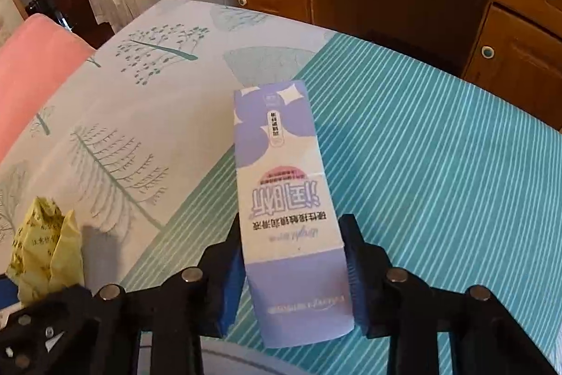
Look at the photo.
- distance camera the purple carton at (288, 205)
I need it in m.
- It's 0.101 meters away.
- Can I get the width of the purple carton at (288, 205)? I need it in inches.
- 1.3 inches, roughly.
